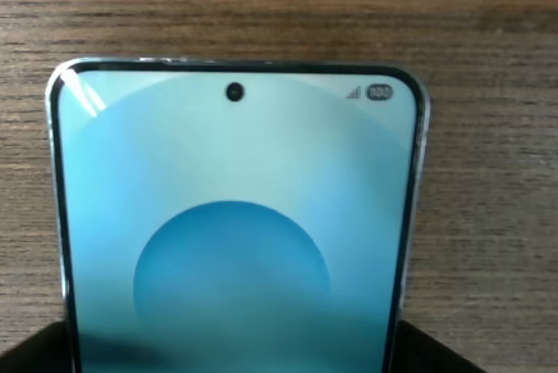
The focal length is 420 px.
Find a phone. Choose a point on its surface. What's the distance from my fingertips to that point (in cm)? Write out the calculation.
Where the fingertips would meet: at (228, 344), depth: about 9.5 cm
Phone: at (238, 164), depth: about 7.6 cm
Forward = object depth - fingertip depth = 7.6 - 9.5 = -1.9 cm
Right of the fingertips: about 0.2 cm
Down from the fingertips: about -4.0 cm
Straight-line distance = sqrt(forward^2 + right^2 + down^2) = sqrt((-1.9)^2 + 0.2^2 + (-4.0)^2) = 4.4 cm
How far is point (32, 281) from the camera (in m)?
0.094
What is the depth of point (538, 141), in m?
0.086
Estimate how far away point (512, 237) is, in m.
0.091
